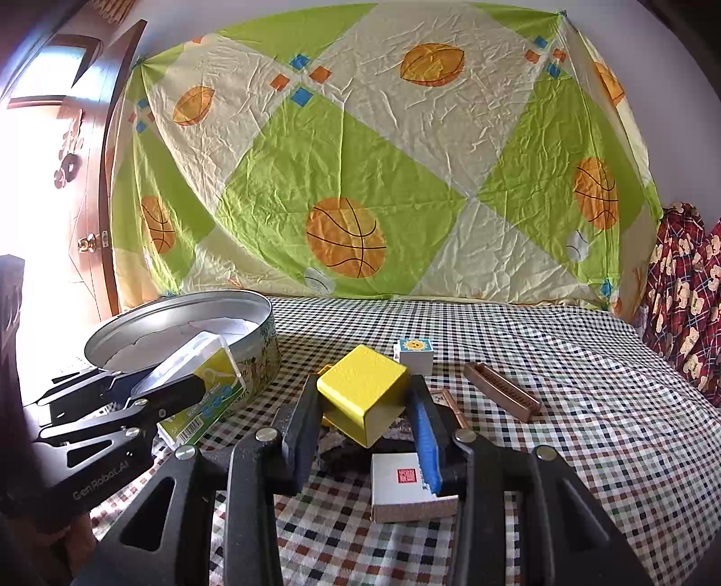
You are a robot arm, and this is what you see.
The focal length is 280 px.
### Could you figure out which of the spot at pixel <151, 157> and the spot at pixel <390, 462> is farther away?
spot at pixel <151, 157>

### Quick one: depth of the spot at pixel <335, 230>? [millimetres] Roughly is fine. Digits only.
515

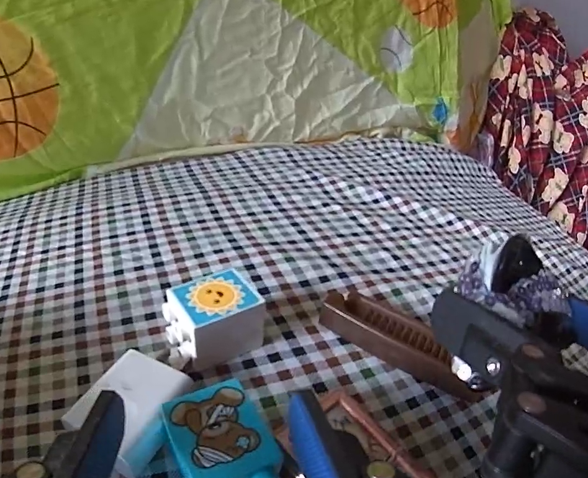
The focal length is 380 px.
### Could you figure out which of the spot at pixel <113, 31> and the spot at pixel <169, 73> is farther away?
spot at pixel <169, 73>

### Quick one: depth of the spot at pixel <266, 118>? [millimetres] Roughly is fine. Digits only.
423

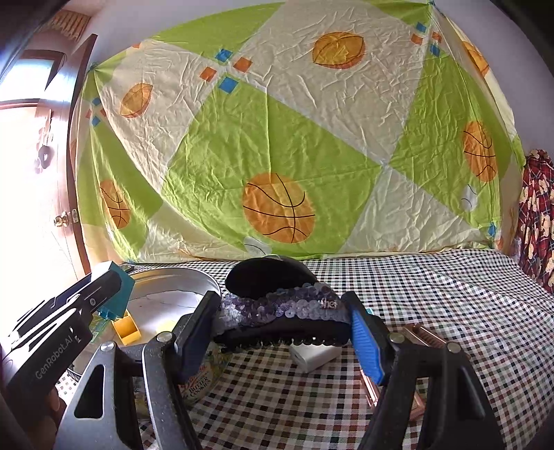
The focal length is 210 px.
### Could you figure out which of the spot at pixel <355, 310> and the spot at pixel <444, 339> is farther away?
spot at pixel <444, 339>

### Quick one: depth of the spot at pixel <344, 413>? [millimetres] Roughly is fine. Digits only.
134

